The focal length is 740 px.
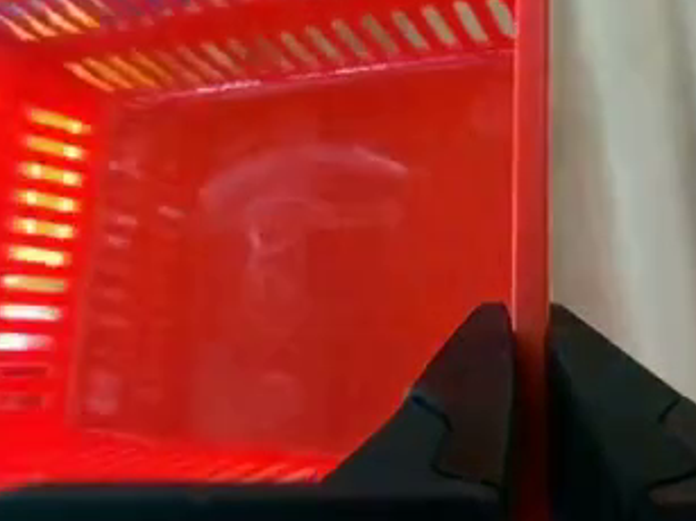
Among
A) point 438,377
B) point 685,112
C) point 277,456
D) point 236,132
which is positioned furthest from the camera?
point 685,112

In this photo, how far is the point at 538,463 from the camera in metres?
0.092

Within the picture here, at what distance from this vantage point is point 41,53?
19.6 centimetres

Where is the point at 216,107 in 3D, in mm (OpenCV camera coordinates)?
(-34, -41, 199)

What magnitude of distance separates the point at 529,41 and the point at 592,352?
4.5 cm

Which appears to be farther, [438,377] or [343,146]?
[343,146]

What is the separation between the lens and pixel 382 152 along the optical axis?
17.4cm

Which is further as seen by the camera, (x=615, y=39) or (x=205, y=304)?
(x=615, y=39)

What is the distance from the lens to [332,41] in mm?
172

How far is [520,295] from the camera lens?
0.095 metres

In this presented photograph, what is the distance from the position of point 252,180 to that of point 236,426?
0.198ft

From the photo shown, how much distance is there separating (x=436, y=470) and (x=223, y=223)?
0.140m

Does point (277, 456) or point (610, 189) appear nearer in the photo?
point (277, 456)

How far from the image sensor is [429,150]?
0.552 feet

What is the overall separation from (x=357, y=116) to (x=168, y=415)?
87 mm

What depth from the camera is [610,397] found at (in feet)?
0.236

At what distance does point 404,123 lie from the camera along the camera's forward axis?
0.566ft

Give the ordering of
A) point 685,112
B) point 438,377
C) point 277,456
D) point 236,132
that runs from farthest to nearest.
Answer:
1. point 685,112
2. point 236,132
3. point 277,456
4. point 438,377

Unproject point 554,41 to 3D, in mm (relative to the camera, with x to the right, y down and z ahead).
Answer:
(93, -99, 317)

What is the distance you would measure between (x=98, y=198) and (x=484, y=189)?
110mm

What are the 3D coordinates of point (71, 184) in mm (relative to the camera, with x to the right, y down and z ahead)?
(-73, -21, 209)

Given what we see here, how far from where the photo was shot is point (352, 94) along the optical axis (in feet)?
0.592
